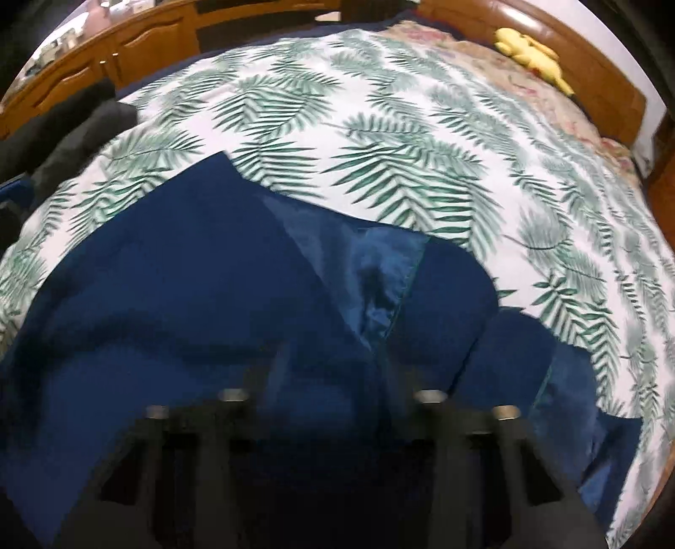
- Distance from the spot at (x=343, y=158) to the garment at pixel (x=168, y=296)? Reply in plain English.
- About 0.171m, straight-line.
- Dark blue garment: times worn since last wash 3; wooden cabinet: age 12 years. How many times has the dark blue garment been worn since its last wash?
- The dark blue garment has been worn 3 times since its last wash.
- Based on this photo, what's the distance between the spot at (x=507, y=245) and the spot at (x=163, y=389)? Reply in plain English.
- It comes to 0.252m.
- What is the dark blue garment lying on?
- It is lying on a bed with leaf-patterned bedding.
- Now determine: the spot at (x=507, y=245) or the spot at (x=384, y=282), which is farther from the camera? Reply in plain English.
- Probably the spot at (x=507, y=245).
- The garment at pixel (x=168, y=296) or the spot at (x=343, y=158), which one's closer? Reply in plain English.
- The garment at pixel (x=168, y=296) is nearer the lens.
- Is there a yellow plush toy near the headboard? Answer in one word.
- Yes
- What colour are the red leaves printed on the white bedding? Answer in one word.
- Green
